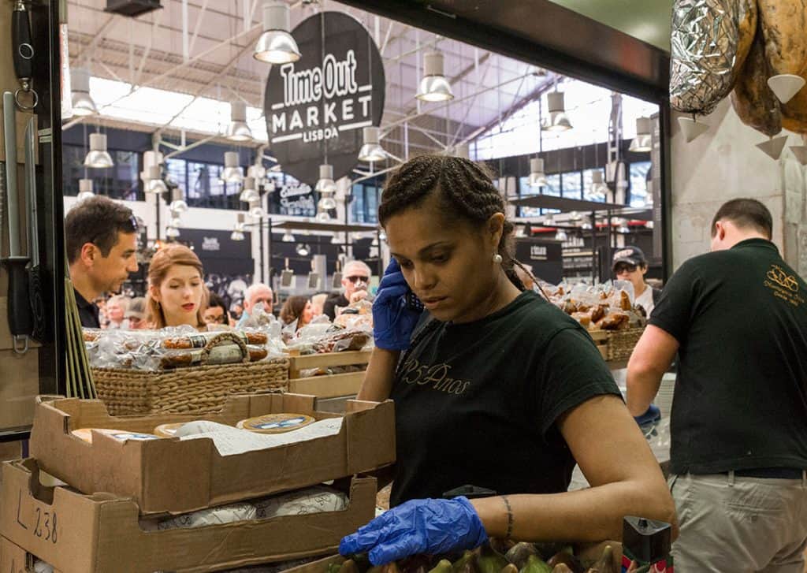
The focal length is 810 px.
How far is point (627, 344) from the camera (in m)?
4.184
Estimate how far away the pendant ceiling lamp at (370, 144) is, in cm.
821.9
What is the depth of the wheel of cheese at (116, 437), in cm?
139.5
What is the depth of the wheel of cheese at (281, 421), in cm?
157.5
